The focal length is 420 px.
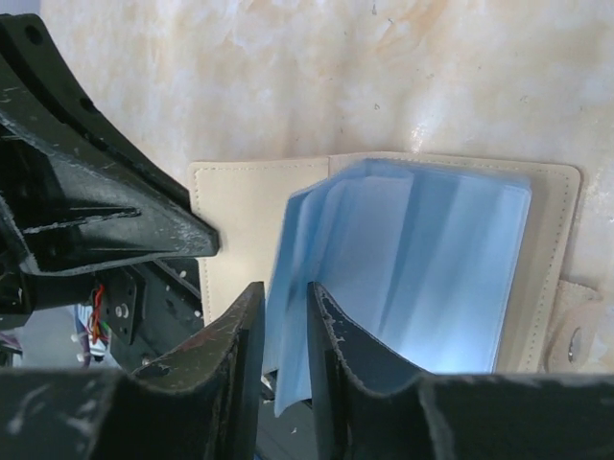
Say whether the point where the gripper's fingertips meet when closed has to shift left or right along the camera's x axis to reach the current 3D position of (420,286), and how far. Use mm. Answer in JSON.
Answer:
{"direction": "right", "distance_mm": 56}

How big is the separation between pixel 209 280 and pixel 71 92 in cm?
10.0

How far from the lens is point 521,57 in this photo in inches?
6.25

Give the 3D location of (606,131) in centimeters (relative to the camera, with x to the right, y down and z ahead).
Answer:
(10.2, -3.4, 14.3)

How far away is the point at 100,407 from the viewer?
0.031 meters

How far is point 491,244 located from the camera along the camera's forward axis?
0.530 ft

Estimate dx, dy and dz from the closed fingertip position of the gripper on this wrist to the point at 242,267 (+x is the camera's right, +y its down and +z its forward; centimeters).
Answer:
(-2.1, -0.5, 3.5)

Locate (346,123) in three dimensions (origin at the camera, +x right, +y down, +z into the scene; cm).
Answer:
(2.0, -5.5, 21.4)

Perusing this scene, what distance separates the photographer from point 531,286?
0.161 meters

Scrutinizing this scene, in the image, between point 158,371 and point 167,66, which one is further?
point 167,66

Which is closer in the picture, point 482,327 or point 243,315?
point 243,315

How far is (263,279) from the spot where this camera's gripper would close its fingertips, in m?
0.036

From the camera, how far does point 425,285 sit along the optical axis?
0.579ft

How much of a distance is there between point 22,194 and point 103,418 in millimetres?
172

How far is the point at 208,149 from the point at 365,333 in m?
0.231

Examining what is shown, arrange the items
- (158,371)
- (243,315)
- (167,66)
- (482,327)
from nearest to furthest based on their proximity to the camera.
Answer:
(158,371) → (243,315) → (482,327) → (167,66)

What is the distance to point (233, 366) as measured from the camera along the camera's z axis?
7.9cm

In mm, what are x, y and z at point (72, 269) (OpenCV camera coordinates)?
(-104, 18, 180)

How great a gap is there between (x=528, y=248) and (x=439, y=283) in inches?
1.41

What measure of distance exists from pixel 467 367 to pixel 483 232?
0.056m

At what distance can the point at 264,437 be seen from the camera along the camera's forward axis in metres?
0.269

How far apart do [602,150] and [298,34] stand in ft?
0.528

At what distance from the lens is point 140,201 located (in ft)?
0.555

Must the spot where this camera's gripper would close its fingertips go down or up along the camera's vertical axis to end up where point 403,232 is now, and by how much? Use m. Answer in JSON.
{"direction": "up", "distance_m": 0.021}

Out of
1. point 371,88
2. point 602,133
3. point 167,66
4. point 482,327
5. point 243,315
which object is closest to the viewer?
point 243,315

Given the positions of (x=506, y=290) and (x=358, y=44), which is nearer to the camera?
(x=506, y=290)

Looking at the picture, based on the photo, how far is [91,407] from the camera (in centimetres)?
3.1
